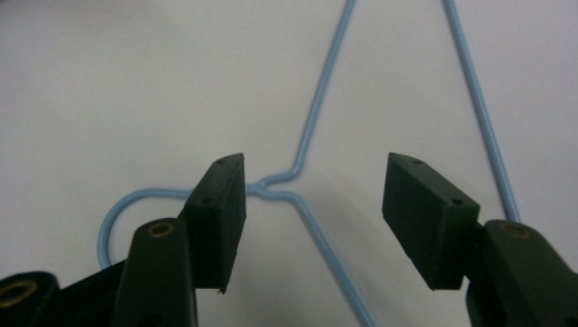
Question: In this picture, how far from the camera is the spot at pixel (280, 41) (centimetres)? Return JSON.
Answer: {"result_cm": 17.2}

Question: From where this photo was taken, how far away is the spot at pixel (359, 252) (centimetres)? Return JSON.
Answer: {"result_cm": 13.9}

Question: What's the distance to the spot at pixel (443, 135) from the camera position (centimetres)? Return JSON.
Answer: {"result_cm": 15.2}

